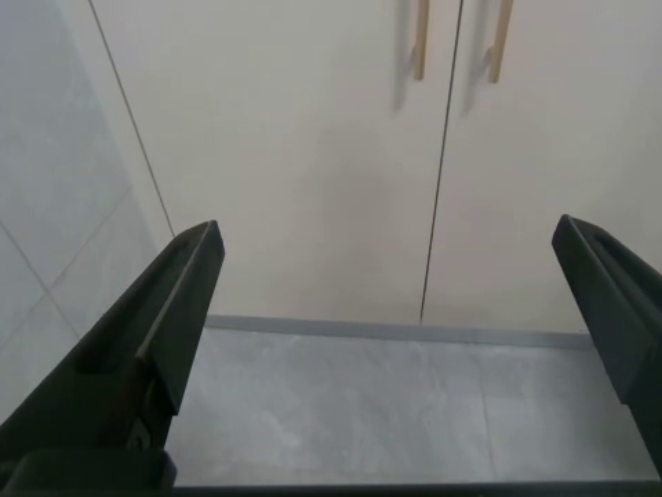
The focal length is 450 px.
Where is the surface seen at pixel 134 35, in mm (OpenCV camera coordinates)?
(-213, -232, 498)

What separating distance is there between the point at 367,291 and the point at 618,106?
0.423 m

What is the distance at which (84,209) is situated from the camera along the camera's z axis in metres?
0.543

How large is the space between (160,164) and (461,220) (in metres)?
0.410

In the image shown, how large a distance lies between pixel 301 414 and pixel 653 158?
25.44 inches

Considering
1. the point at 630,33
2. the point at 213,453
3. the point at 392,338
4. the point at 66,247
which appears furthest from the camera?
the point at 392,338

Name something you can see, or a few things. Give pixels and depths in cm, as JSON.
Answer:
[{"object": "cupboard doors", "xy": [304, 138], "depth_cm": 55.3}]

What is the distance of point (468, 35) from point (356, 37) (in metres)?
0.114

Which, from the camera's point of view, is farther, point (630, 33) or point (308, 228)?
point (308, 228)

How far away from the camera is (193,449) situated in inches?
29.36

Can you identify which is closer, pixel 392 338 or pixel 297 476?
pixel 297 476

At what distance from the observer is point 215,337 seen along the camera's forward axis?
0.902m

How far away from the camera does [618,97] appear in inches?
18.28

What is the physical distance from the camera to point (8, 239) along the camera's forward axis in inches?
17.35

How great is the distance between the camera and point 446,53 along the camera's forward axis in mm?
463

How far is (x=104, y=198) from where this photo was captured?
1.888 feet

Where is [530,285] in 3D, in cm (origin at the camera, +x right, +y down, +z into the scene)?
(30.4, 5.6, 66.5)

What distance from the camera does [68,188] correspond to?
514 millimetres
